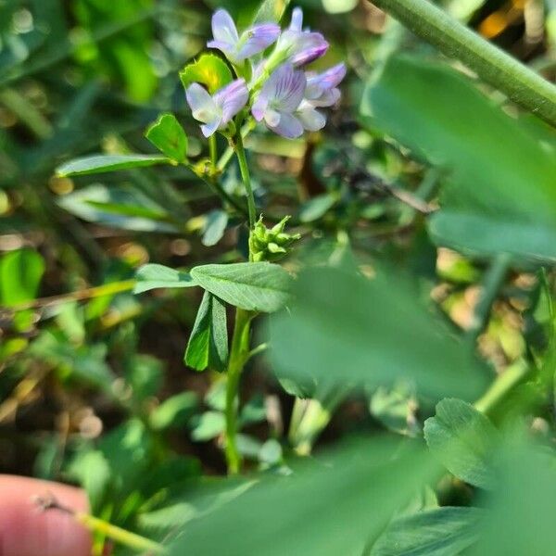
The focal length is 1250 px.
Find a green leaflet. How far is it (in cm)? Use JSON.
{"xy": [107, 164], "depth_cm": 18.5}
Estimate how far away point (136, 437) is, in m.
0.242
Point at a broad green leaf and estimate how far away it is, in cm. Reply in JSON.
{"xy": [314, 505], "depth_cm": 12.0}
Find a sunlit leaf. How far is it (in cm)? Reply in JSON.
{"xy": [371, 335], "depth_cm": 12.3}
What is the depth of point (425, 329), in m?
0.126
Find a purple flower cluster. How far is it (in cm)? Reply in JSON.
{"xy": [270, 78], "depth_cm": 17.3}
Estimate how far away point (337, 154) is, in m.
0.247
